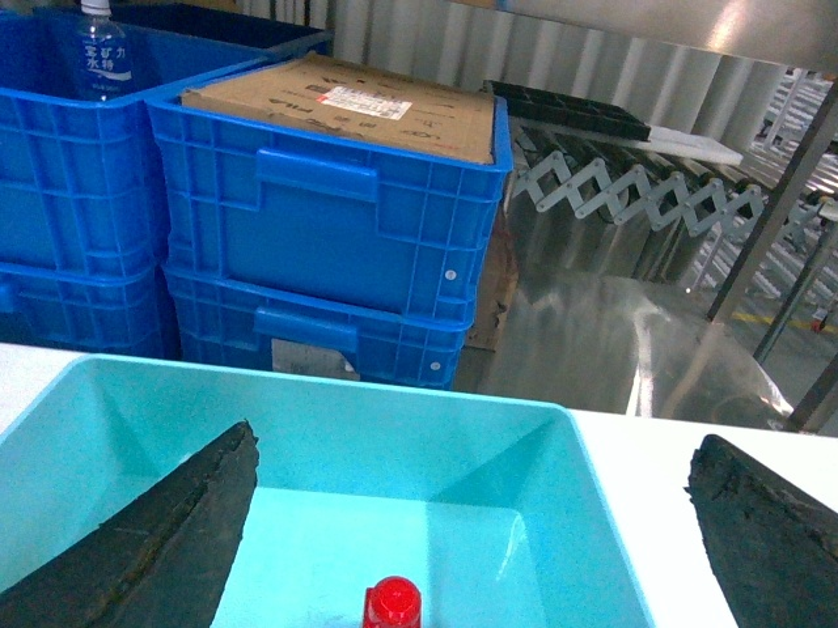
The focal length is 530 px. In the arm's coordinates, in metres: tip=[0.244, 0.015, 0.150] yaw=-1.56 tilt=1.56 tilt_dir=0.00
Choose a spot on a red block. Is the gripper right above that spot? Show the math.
Red block: pixel (390, 606)
Going straight down, the gripper lands: below the picture
Offset right in the picture: about -0.002 m
Offset up in the picture: about 0.081 m
Picture right, in the arm's axes = (cos(yaw), sin(yaw)) = (cos(-1.56), sin(-1.56)) = (0.011, -1.000)
Picture up, in the arm's axes = (-sin(yaw), cos(yaw)) = (1.000, 0.011)
Move = offset right * picture right + offset up * picture up = -0.002 * (0.011, -1.000) + 0.081 * (1.000, 0.011) = (0.081, 0.003) m
Target = tip + move = (0.244, 0.015) + (0.081, 0.003) = (0.325, 0.018) m
Length of the move = sqrt(0.081^2 + 0.003^2) = 0.081 m
Lined up (within 0.02 m)? 0.081 >= 0.02, so no
